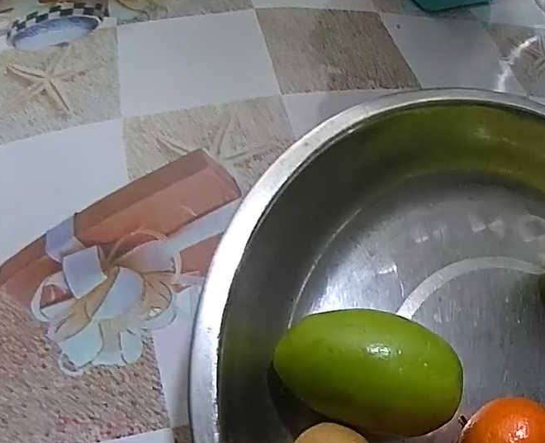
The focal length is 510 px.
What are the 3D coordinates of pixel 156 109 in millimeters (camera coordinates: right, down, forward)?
(-48, -48, 206)

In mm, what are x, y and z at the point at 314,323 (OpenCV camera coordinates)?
(12, 30, 146)

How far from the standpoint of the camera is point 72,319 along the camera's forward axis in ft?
0.53

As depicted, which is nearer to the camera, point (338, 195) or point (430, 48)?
point (338, 195)

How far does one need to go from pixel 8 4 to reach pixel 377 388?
10.55 inches

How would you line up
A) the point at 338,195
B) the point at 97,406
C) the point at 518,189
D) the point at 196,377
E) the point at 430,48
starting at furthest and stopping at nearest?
the point at 430,48
the point at 518,189
the point at 338,195
the point at 97,406
the point at 196,377

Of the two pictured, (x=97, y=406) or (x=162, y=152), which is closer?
(x=97, y=406)

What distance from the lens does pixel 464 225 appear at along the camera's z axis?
19.6 cm

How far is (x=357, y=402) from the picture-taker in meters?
0.13

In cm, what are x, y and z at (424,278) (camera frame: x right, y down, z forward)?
(5.7, 2.0, 18.4)

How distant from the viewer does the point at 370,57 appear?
9.29 inches

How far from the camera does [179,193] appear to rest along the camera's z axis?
18.8 cm

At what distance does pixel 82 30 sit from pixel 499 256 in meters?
0.22

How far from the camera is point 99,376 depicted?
0.507 feet

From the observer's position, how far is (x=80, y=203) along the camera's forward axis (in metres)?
0.18

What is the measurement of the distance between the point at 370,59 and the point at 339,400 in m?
0.17

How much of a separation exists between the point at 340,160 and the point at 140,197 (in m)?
0.07

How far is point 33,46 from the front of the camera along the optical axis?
22.0cm

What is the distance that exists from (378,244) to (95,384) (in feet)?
0.37

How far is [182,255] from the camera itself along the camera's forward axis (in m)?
0.18

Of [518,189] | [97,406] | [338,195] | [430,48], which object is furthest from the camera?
[430,48]

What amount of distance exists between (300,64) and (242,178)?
6.9 cm

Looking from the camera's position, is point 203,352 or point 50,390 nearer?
point 203,352
